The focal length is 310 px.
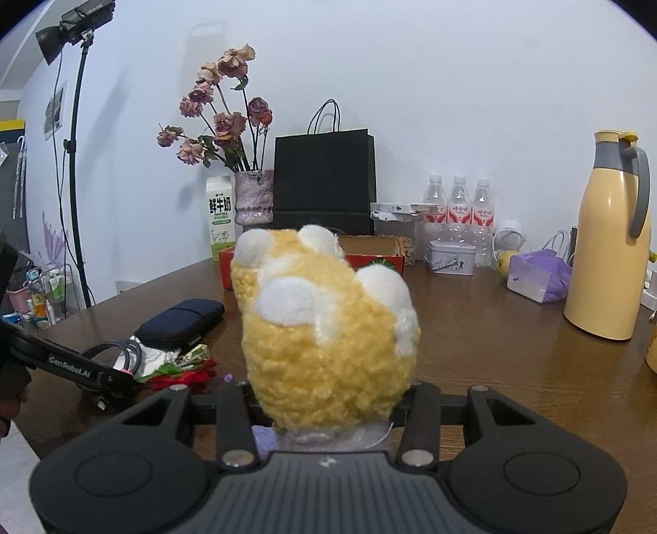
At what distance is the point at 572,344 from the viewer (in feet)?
1.03

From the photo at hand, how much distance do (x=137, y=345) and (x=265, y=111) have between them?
0.59 metres

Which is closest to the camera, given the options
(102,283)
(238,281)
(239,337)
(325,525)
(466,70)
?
(325,525)

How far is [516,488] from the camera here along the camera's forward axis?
41 mm

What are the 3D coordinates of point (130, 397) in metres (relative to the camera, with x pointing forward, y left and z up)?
(0.234, 0.187, -0.094)

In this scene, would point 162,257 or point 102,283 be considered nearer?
point 162,257

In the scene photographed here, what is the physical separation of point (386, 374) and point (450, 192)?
0.75 meters

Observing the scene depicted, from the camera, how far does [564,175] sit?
0.58m

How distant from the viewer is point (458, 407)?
8.6cm

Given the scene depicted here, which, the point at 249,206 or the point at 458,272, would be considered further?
the point at 249,206

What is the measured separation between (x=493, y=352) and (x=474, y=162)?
565mm

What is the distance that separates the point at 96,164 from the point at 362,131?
1351 millimetres

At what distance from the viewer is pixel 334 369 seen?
76 millimetres

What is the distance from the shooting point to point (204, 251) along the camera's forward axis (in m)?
1.01

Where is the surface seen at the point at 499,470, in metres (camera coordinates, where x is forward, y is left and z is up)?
(0.047, -0.034, -0.035)

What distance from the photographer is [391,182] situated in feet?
2.47

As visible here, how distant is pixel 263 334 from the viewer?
7.7 centimetres

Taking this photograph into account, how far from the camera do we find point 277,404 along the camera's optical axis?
79 mm

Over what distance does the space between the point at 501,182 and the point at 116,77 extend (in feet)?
5.48

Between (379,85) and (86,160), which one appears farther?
(86,160)

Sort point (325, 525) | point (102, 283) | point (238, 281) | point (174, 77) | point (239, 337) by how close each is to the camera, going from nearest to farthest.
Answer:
1. point (325, 525)
2. point (238, 281)
3. point (239, 337)
4. point (174, 77)
5. point (102, 283)

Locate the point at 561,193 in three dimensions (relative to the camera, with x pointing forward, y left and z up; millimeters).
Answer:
(600, -615, 273)

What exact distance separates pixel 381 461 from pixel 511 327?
0.41m
